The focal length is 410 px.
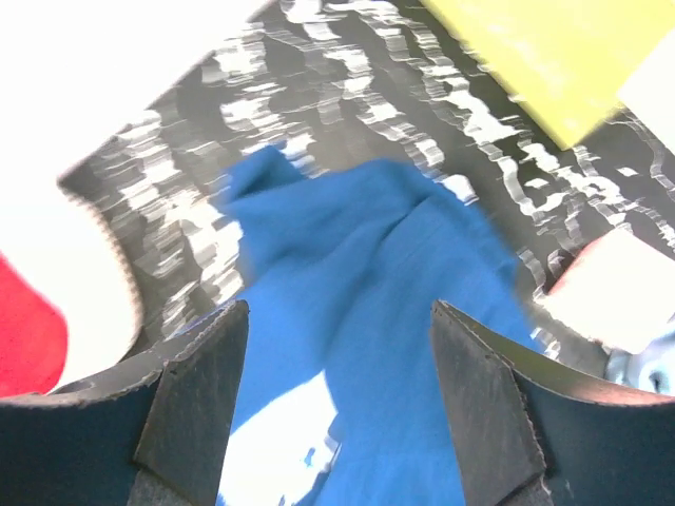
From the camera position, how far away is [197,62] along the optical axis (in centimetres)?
43.9

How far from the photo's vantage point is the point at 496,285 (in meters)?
0.328

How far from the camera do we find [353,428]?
0.345 metres

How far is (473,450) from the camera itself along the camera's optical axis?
0.101 meters

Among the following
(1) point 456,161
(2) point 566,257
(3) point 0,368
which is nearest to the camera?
(2) point 566,257

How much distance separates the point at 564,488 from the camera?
6.4 cm

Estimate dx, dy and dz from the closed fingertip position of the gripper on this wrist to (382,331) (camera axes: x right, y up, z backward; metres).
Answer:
(0.036, -0.044, -0.204)

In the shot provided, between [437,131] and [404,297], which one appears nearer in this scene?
[404,297]

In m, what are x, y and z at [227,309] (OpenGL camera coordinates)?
(-0.037, -0.017, -0.132)

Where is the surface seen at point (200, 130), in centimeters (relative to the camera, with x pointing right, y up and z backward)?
(-14.7, 13.3, -43.0)

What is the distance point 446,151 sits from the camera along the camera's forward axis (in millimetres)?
369

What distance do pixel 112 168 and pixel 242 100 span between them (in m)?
0.166

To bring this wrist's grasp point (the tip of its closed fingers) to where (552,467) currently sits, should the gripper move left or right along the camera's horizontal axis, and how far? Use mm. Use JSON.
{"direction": "right", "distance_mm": 35}

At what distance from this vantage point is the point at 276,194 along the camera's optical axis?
371 millimetres

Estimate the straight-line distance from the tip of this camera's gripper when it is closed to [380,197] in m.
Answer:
0.222

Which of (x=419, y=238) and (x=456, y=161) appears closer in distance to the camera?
(x=419, y=238)

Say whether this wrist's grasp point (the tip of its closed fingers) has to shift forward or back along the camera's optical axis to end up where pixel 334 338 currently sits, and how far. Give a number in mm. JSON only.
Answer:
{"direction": "forward", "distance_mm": 213}

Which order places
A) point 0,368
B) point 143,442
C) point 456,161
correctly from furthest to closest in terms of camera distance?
point 0,368
point 456,161
point 143,442

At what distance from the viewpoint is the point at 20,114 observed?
0.379 meters

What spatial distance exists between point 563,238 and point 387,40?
0.243m

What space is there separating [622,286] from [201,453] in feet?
0.912

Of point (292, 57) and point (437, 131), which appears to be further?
point (292, 57)

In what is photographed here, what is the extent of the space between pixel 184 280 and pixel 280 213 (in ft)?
0.425

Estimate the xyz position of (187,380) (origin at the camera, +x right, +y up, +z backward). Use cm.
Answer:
(-3.4, -2.7, -9.1)

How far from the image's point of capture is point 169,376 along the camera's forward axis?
0.271 feet

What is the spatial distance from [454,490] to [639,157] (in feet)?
1.008

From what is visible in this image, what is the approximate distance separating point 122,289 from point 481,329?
410mm
